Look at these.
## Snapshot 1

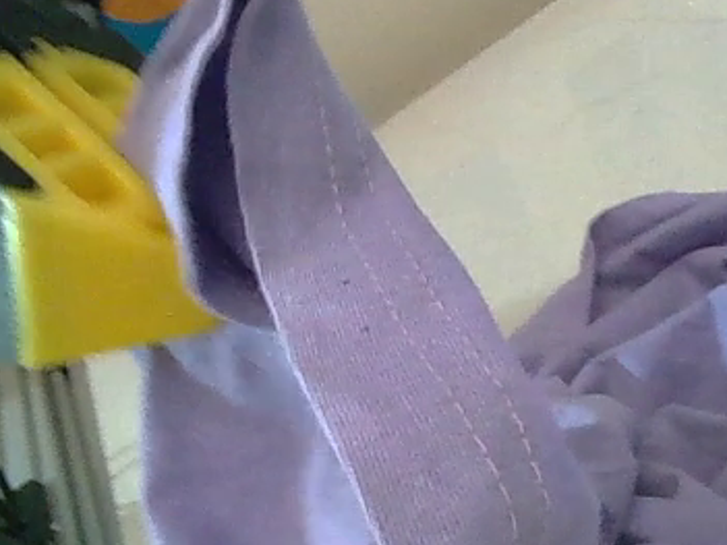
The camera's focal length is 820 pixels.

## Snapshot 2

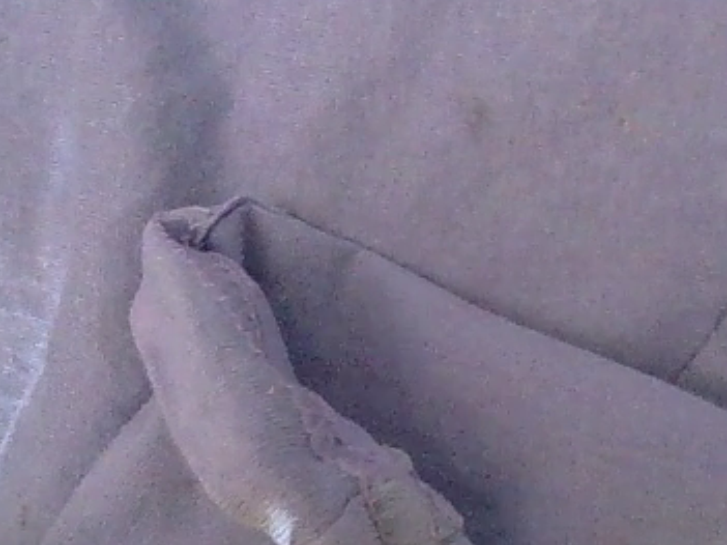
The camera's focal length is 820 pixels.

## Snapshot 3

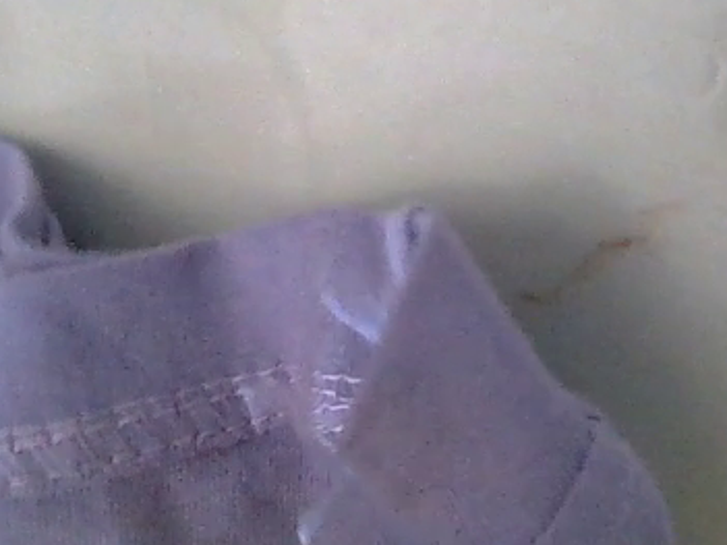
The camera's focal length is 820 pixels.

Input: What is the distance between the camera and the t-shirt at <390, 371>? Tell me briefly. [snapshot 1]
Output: Close to 0.09 m.
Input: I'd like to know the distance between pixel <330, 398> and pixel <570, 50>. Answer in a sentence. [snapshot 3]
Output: They're about 0.04 m apart.
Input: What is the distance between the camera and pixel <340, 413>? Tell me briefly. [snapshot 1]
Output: 0.09 m from the camera.
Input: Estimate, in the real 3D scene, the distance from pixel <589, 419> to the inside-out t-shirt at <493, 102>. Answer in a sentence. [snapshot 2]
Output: It's about 0.05 m.
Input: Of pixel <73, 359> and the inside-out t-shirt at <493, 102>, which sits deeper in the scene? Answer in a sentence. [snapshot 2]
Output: Pixel <73, 359> is the farther one.
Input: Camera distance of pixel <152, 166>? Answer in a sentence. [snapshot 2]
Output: It's roughly 0.14 m from the lens.
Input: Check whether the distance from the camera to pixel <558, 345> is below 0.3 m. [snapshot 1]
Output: No.
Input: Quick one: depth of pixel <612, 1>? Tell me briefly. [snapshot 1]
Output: Looks like 0.70 m.
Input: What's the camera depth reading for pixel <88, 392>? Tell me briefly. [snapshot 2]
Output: 0.14 m from the camera.
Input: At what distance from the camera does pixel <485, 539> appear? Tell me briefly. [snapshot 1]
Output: 0.08 m, roughly.
